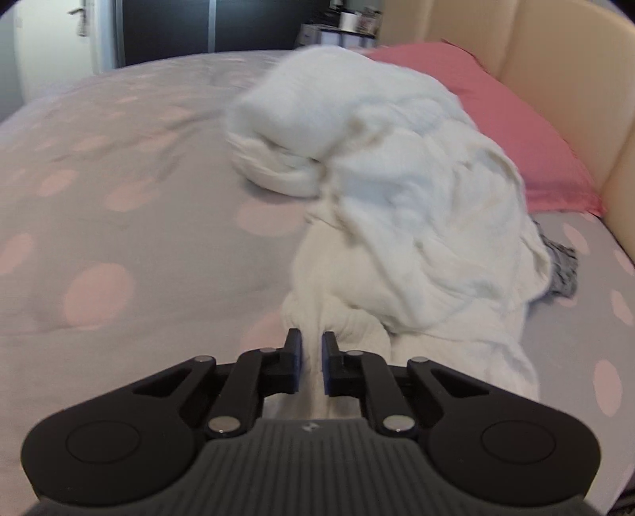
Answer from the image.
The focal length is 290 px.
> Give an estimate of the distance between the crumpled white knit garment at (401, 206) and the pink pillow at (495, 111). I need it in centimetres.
Best guess: 46.2 centimetres.
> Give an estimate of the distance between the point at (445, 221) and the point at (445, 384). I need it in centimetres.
Best guess: 20.6 centimetres.
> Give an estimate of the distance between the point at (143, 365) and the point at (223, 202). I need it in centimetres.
Best guess: 19.4 centimetres.
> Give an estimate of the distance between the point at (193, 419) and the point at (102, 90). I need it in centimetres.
Best guess: 113.8 centimetres.
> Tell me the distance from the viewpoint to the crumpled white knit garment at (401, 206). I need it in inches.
Its depth is about 9.0 inches.
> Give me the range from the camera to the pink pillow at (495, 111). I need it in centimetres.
Looks like 45.7 centimetres.
